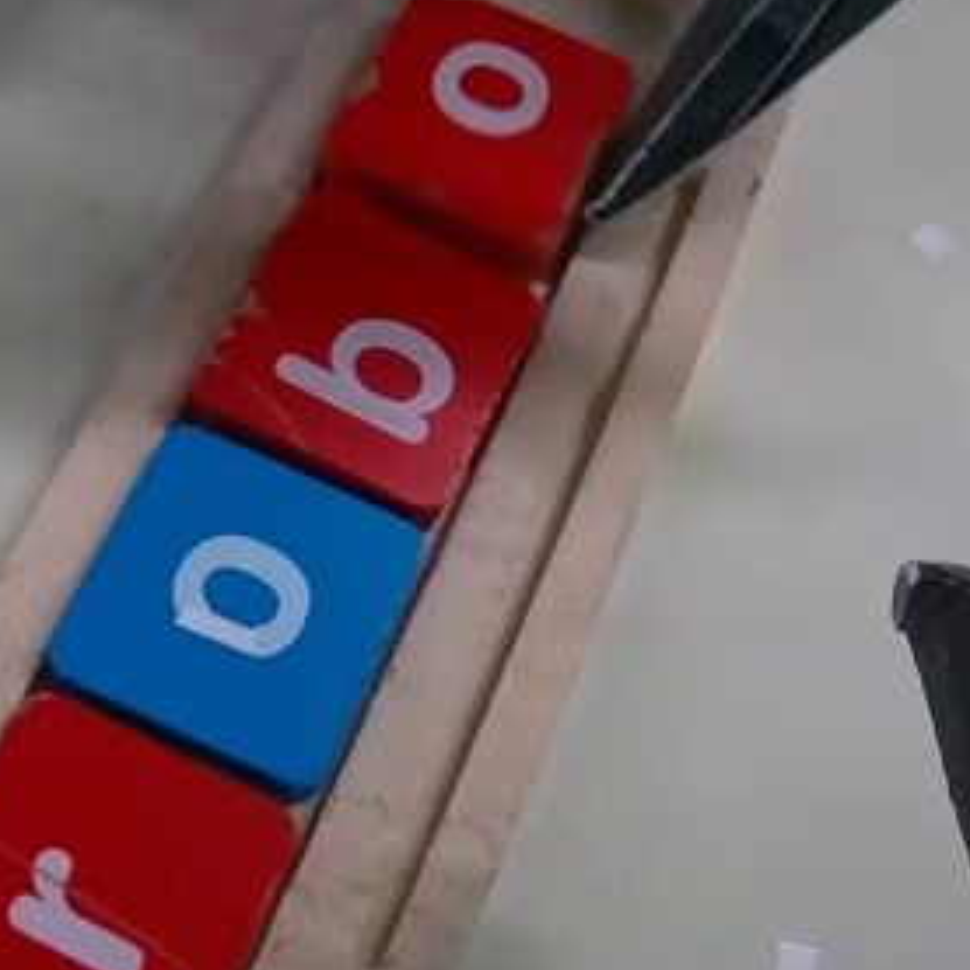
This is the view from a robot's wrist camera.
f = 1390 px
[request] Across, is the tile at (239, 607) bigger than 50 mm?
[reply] no
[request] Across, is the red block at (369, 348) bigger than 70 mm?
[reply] no
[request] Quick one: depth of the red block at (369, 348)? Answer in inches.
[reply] approximately 6.1 in
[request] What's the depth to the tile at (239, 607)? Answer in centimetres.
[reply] approximately 14.1 cm
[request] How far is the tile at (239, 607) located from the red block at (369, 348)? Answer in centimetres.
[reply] approximately 3.4 cm
